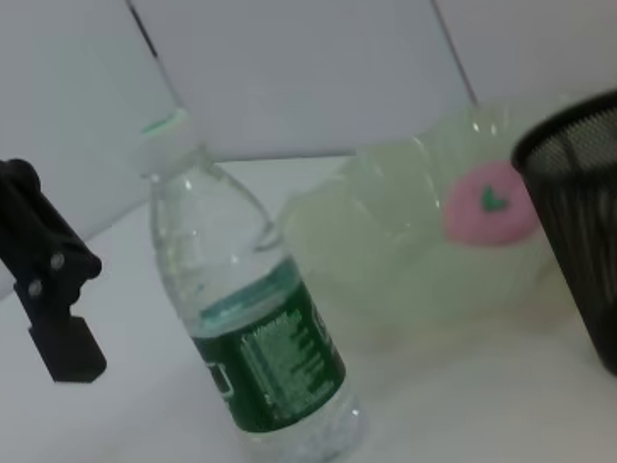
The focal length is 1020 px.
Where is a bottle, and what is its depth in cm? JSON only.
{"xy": [248, 324], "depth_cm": 45.7}
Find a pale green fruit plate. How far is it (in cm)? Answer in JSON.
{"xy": [383, 239], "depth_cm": 65.4}
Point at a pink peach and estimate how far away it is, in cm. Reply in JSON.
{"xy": [489, 200], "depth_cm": 56.7}
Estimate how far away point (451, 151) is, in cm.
67.1
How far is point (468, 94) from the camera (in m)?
0.76
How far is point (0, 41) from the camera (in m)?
0.97
